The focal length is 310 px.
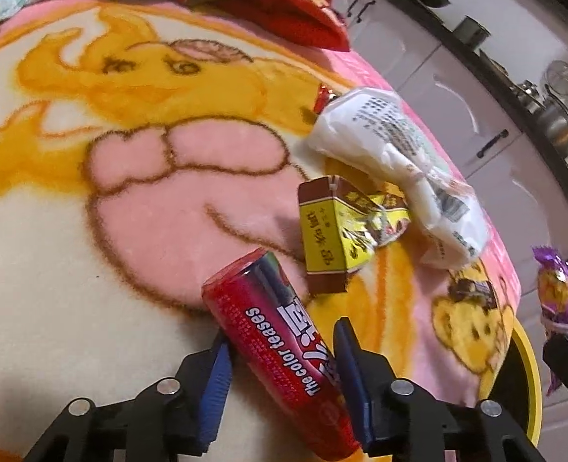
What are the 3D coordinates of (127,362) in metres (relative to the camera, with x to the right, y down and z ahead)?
(-0.060, 0.049, 0.098)

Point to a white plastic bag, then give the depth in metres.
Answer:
(400,156), 0.201 metres

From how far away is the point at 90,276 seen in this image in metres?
0.107

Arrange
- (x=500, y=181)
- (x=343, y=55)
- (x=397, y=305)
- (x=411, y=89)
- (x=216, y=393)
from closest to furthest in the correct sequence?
(x=216, y=393)
(x=397, y=305)
(x=343, y=55)
(x=500, y=181)
(x=411, y=89)

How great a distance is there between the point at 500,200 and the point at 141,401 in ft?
3.073

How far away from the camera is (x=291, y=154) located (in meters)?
0.213

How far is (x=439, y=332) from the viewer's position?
19.4cm

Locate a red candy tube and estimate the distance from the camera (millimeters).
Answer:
(282, 353), 92 millimeters

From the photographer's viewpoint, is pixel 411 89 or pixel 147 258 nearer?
pixel 147 258

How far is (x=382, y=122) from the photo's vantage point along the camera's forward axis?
195 millimetres

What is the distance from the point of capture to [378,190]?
244mm

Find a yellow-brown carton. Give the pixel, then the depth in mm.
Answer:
(326, 235), 146 mm

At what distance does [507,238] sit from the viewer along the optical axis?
70.7 centimetres

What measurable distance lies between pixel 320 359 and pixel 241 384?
4.0cm

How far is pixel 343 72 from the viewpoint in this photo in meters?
0.381

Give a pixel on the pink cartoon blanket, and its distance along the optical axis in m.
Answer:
(35, 190), 0.110 m

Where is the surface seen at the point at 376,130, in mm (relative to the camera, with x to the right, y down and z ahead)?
(63, -70, 196)

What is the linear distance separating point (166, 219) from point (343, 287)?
0.092 meters

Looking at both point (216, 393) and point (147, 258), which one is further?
point (147, 258)

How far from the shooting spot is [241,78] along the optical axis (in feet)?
0.789

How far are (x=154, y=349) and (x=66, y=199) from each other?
82 mm
